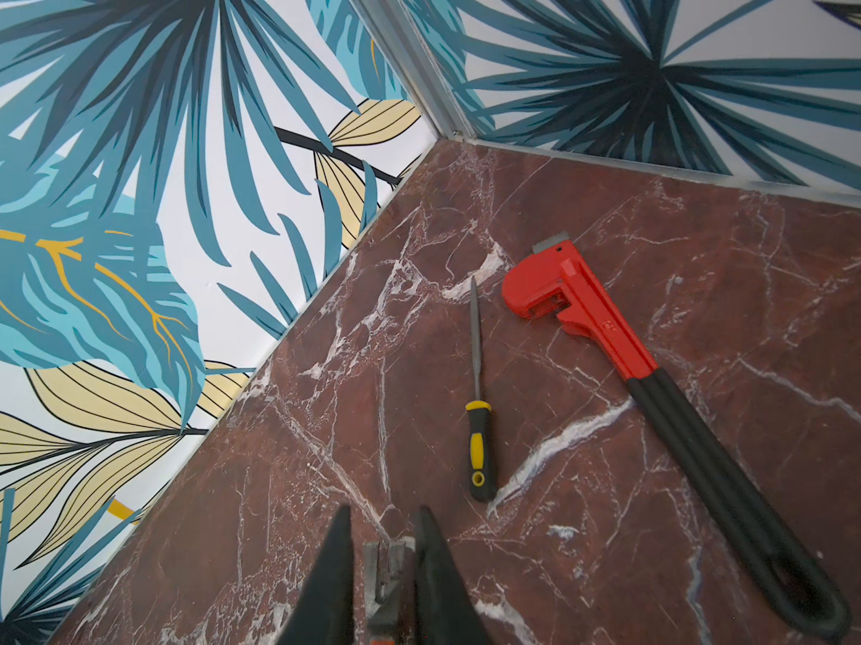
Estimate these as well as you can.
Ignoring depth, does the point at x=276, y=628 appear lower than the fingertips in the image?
Yes

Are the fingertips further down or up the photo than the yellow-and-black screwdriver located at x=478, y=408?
Down

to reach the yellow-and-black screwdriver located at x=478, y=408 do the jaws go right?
Yes

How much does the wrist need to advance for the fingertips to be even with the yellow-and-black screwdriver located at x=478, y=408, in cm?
14.3

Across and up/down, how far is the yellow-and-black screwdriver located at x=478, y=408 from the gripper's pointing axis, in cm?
right by 6.7, down by 8.2

